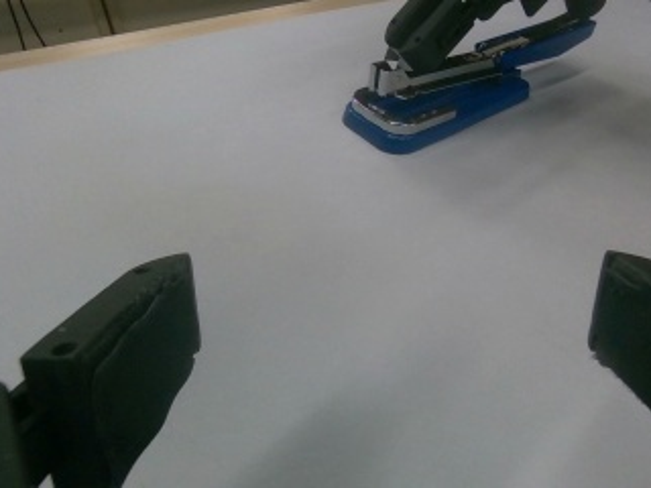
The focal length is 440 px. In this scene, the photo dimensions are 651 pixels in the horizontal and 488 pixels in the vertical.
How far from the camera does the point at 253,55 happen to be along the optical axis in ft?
1.139

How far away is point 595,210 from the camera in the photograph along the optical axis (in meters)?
0.219

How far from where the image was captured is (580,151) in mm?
258

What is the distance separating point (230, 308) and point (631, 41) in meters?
0.440

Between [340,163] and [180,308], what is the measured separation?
0.173 metres

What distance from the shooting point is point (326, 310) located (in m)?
0.174

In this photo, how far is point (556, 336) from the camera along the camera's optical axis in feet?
0.543

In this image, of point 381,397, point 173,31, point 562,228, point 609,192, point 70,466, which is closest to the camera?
point 70,466

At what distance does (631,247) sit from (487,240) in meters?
0.070

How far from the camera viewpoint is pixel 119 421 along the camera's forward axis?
6.7 centimetres

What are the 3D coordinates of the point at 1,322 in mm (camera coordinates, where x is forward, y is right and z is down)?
(170, -121, 29)

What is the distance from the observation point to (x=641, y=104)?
0.996 ft

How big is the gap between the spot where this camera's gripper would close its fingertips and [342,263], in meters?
0.079

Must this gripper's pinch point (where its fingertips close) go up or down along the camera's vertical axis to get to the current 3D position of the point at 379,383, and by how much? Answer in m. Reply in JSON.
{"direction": "down", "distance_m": 0.041}

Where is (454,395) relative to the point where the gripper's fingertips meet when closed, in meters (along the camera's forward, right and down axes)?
(0.036, 0.029, 0.044)

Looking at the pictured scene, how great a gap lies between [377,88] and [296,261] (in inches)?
4.66

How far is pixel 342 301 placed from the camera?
0.177 m

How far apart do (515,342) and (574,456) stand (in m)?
0.042

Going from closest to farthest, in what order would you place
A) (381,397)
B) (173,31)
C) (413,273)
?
(381,397)
(413,273)
(173,31)

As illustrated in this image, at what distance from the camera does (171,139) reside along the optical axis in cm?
26.1

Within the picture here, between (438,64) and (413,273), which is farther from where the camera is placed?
(438,64)

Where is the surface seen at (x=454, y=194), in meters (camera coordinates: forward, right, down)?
(0.227, 0.067, -0.026)

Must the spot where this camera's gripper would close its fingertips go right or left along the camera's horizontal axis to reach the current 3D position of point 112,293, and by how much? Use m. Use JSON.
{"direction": "left", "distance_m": 0.052}

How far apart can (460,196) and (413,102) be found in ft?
0.225

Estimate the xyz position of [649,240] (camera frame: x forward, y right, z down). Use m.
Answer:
(0.204, 0.157, -0.001)

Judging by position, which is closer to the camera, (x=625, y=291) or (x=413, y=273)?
(x=625, y=291)

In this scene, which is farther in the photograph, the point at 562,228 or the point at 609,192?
the point at 609,192
